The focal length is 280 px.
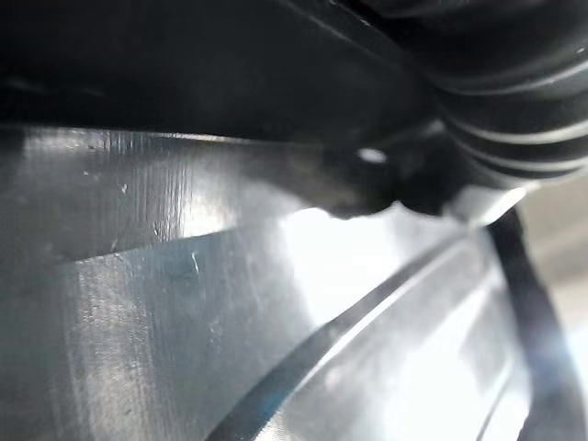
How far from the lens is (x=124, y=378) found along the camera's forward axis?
6.5 cm

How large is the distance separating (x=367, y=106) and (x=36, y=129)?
0.09 m

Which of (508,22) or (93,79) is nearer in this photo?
(508,22)

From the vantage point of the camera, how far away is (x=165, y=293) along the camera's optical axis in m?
0.07

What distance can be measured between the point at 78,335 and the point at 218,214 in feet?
0.15

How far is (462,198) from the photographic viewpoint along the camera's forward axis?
13.0 cm

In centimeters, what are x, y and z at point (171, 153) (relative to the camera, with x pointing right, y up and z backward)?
(-3.9, 2.2, -8.3)

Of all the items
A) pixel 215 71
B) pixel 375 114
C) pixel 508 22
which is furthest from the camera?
pixel 375 114

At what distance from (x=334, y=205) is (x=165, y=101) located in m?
0.08

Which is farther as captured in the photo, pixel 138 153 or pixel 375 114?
pixel 375 114

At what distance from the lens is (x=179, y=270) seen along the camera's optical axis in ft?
0.26

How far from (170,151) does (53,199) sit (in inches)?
1.23

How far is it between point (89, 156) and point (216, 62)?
0.130 feet

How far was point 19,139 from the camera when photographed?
62 millimetres

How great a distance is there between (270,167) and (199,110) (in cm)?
3.3

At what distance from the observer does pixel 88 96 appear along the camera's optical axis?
0.07m

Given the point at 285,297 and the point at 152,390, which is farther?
the point at 285,297

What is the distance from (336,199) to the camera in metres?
0.13

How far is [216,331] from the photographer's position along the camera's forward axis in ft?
0.30

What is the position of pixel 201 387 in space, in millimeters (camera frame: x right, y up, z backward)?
(-33, -52, -90)

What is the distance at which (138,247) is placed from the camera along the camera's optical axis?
0.07 m

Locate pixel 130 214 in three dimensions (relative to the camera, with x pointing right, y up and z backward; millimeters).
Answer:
(-45, 4, -73)

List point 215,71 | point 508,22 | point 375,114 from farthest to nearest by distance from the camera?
point 375,114 > point 215,71 > point 508,22
